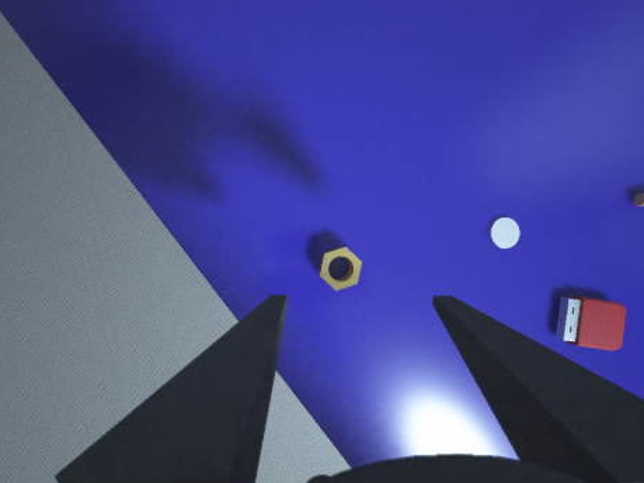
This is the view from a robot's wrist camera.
Q1. How far away from the viewer does the nut @ column 352, row 274 sit? Use a full sentence.
A1. The camera sees the nut @ column 352, row 274 at a depth of 0.171 m.

Q2. Give the depth of the coin @ column 504, row 232 relative to the camera. Use a full sentence.
A2. Relative to the camera, the coin @ column 504, row 232 sits at a depth of 0.195 m.

Q3. please estimate depth for the plug @ column 591, row 322
Use a full sentence.
A3. The plug @ column 591, row 322 has a depth from the camera of 0.192 m.

Q4. Tell me if point column 159, row 355 is farther away than point column 45, row 37. (Y/N)
A4. Y.

Q5. Looking at this photo, what's the depth of point column 44, row 339? Use a full sentence.
A5. Along the camera's viewing axis, point column 44, row 339 is 0.887 m out.

